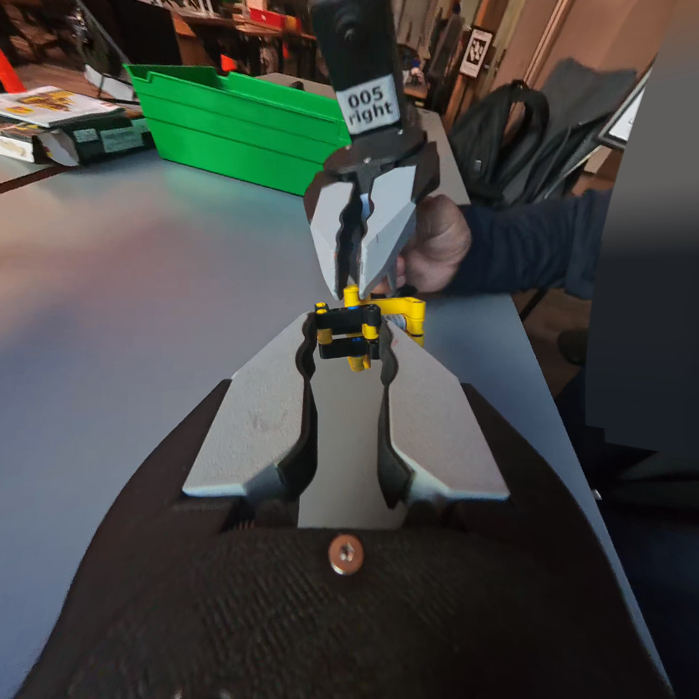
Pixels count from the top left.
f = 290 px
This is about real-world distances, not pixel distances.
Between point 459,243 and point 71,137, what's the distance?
About 480 mm.

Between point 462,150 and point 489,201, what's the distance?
About 211 mm.

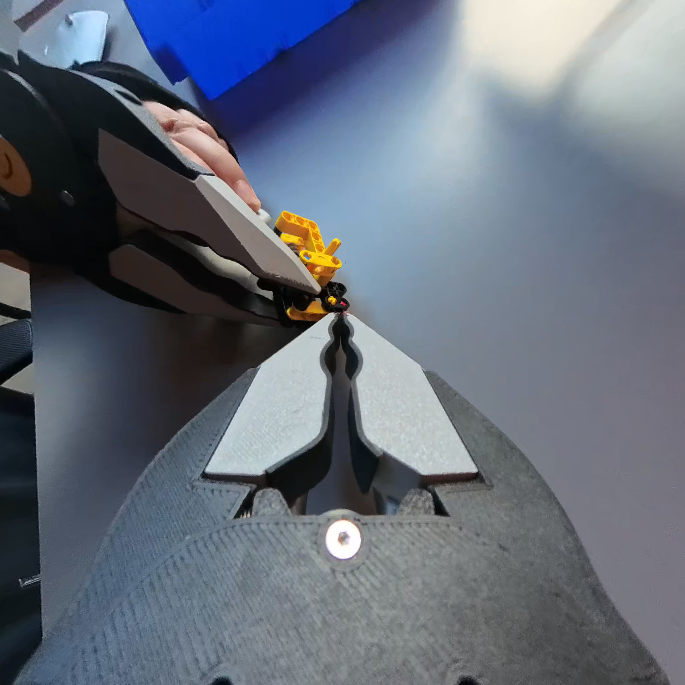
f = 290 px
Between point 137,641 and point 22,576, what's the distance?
About 288 mm.

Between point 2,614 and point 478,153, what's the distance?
About 428 mm.

